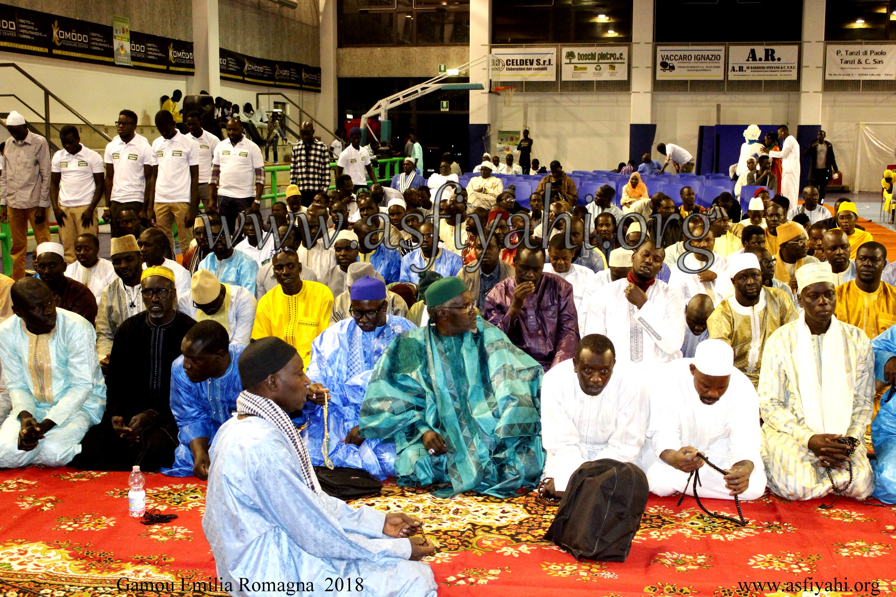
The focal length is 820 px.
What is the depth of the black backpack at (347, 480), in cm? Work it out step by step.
Edges: (319, 482), (382, 485)
True span ≈ 32.2 cm
Apparent span = √((382 − 319)² + (485 − 482)²) = 63 px
Distance = focal length × true span ÷ apparent span = 820 × 32.2 ÷ 63 = 419.1 cm
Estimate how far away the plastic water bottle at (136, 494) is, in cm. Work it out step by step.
Edges: (136, 465), (136, 517)
True span ≈ 24.2 cm
Apparent span = 517 − 465 = 52 px
Distance = focal length × true span ÷ apparent span = 820 × 24.2 ÷ 52 = 381.6 cm
